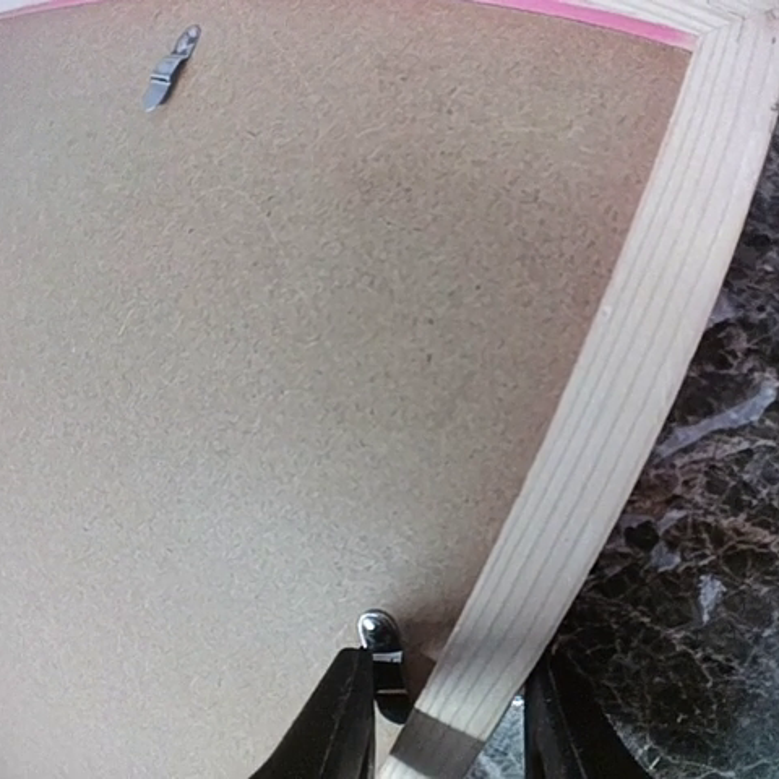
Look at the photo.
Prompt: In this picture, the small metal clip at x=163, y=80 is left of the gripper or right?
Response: Left

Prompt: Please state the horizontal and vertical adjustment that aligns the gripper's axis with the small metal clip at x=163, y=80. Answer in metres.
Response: 0.076m to the left, 0.110m up

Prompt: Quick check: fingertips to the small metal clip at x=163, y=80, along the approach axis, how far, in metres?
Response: Roughly 0.079m

